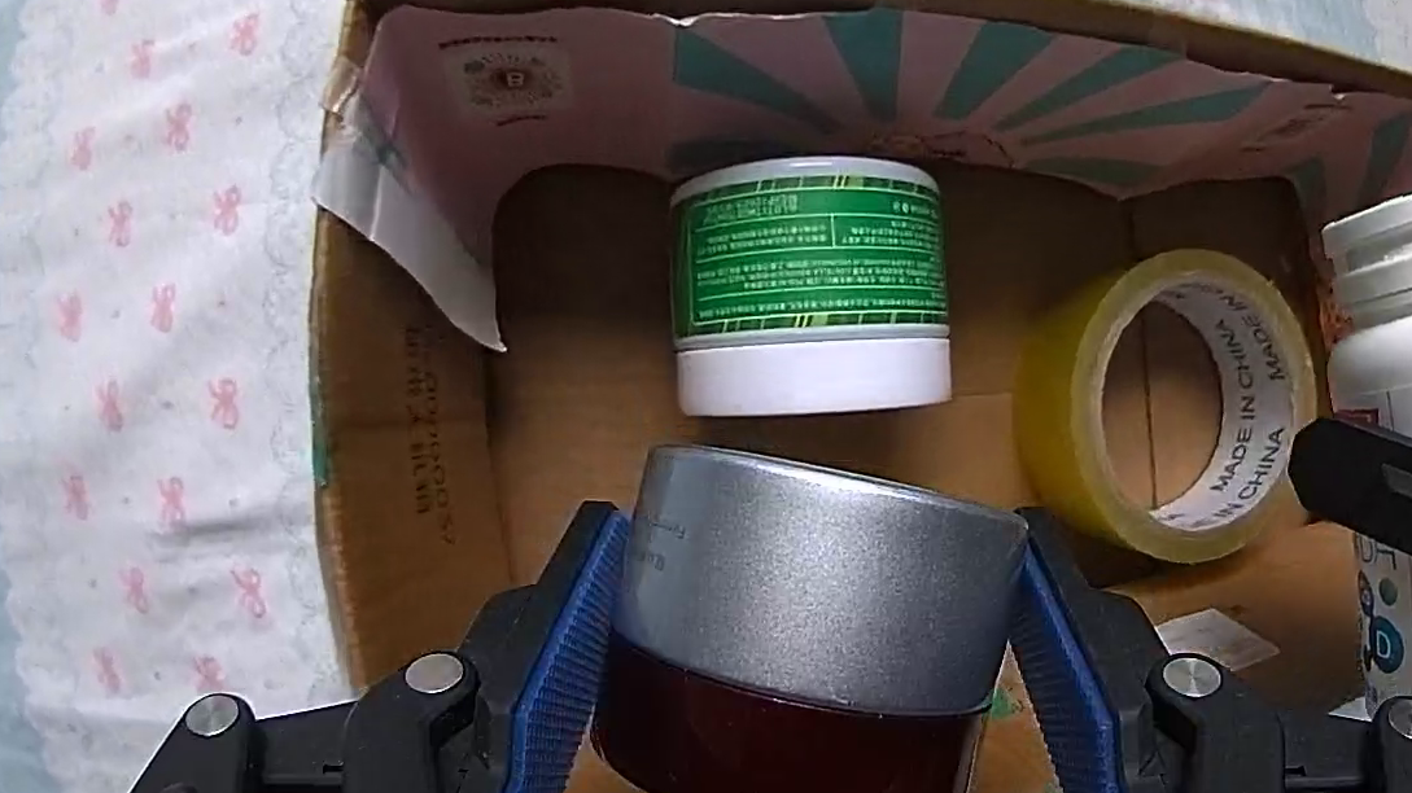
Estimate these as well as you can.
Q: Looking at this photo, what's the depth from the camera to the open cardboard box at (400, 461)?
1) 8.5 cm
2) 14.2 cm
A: 2
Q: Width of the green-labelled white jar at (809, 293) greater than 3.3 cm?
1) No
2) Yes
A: 2
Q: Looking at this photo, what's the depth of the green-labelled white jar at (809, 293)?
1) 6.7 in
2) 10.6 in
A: 1
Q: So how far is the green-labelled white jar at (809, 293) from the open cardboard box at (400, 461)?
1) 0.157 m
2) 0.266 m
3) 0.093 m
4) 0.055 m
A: 3
